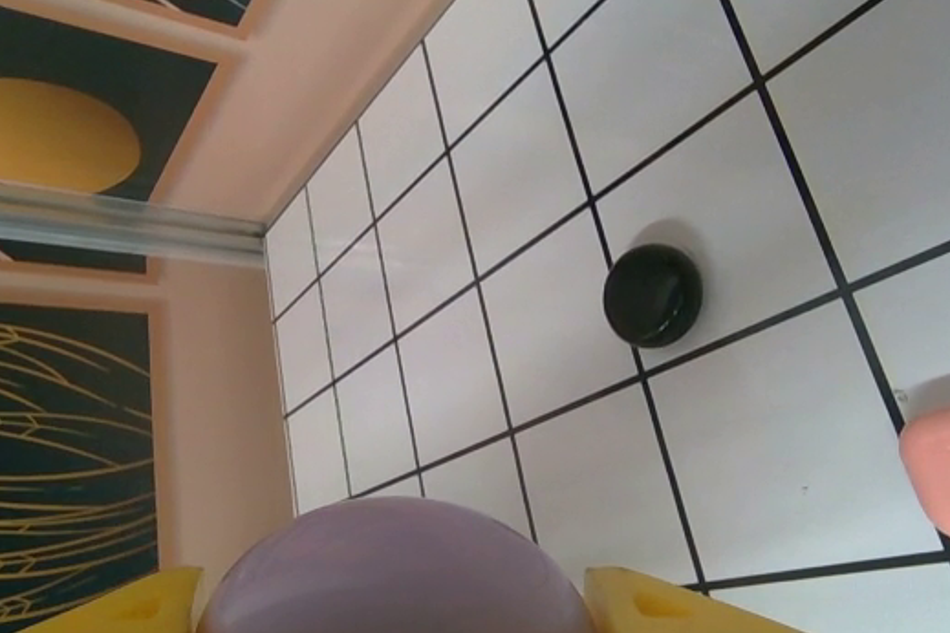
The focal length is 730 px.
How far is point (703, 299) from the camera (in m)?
0.329
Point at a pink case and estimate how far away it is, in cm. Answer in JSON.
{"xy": [943, 471], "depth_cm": 23.1}
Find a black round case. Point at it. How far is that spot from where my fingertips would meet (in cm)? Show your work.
Where the fingertips would meet: at (399, 614), depth: about 9.3 cm
Black round case: at (654, 293), depth: about 33.0 cm
Ahead = object depth - fingertip depth = 33.0 - 9.3 = 23.7 cm
Right of the fingertips: about 12.2 cm
Down from the fingertips: about -5.9 cm
Distance = sqrt(ahead^2 + right^2 + down^2) = sqrt(23.7^2 + 12.2^2 + (-5.9)^2) = 27.3 cm
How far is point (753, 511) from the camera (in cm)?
30.4
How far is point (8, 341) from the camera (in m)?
0.663
